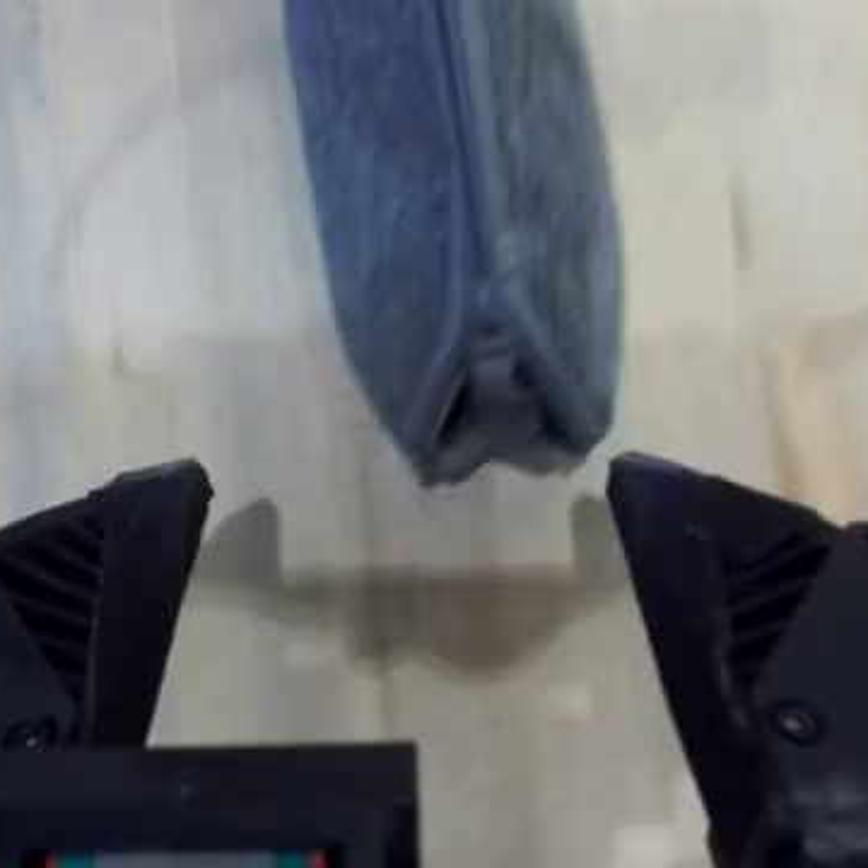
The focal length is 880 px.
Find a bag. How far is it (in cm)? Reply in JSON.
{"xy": [464, 218], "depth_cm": 21.0}
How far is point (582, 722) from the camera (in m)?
0.283
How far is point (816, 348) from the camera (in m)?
0.291
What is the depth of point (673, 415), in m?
0.289
